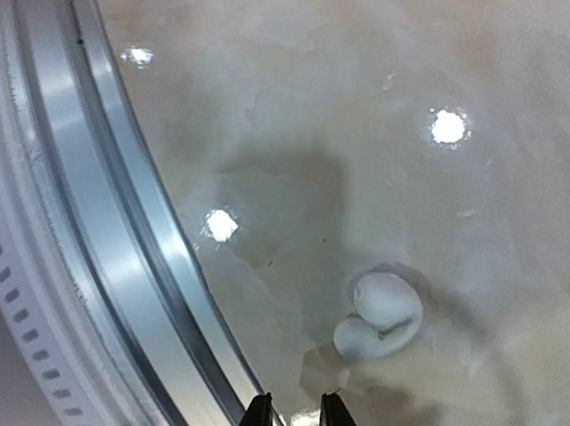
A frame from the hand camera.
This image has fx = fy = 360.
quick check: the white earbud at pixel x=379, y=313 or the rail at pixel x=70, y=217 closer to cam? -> The white earbud, it seems.
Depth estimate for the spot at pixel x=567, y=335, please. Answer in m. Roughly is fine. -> Depth: 0.09 metres.
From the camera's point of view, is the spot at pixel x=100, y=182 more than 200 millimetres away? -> no
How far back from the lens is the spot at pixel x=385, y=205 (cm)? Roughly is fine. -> The spot at pixel x=385, y=205 sits about 10 centimetres away.
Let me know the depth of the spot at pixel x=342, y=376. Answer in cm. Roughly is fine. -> Around 11 centimetres.
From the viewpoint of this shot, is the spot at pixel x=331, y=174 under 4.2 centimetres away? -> no
